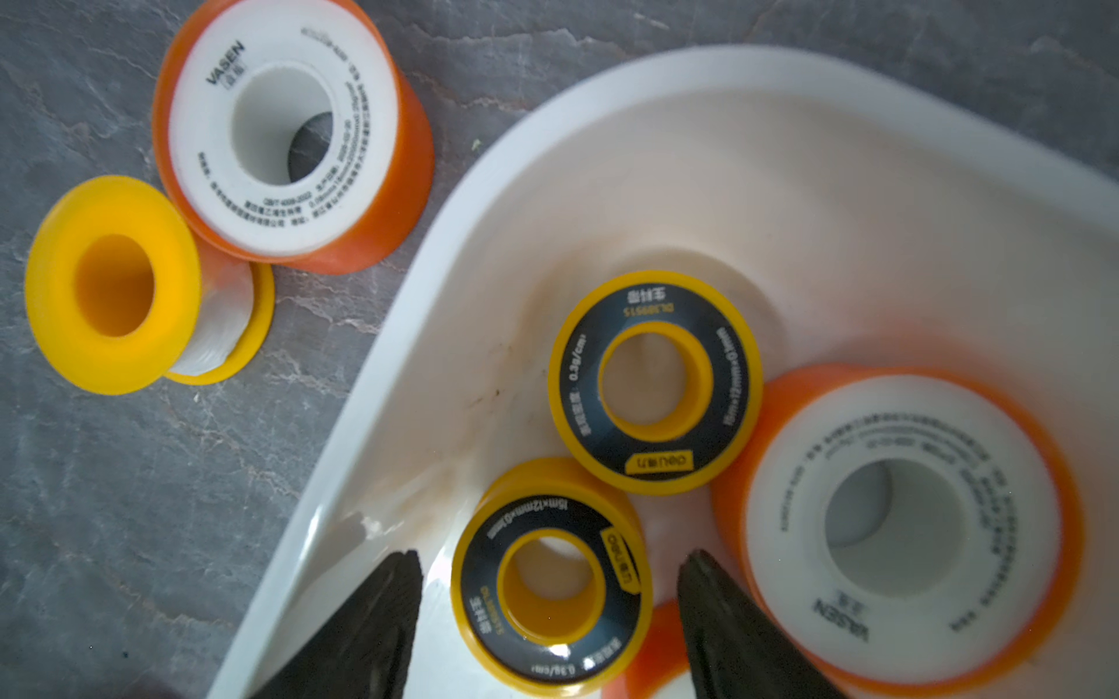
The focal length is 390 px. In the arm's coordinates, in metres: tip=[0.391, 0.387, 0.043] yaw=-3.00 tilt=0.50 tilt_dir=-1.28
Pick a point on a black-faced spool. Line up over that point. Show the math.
Black-faced spool: at (484, 606)
Going straight down, the gripper lands at: (552, 552)
Offset right in the image ≈ -0.018 m
Offset up in the image ≈ -0.015 m
Image right, in the arm's axes = (cos(yaw), sin(yaw)) = (cos(-3.00), sin(-3.00)) = (-0.990, -0.141)
Image up, in the arm's axes = (-sin(yaw), cos(yaw)) = (0.141, -0.990)
Move = offset right × image right + offset up × image up = -0.018 × (-0.990, -0.141) + (-0.015) × (0.141, -0.990) = (0.016, 0.017) m
New position = tip + move = (0.391, 0.387) + (0.016, 0.017) = (0.407, 0.404) m
Length of the move = √(0.016² + 0.017²) = 0.023 m
Lined up before moving (within 0.02 m)? 0.023 ≥ 0.02, so no
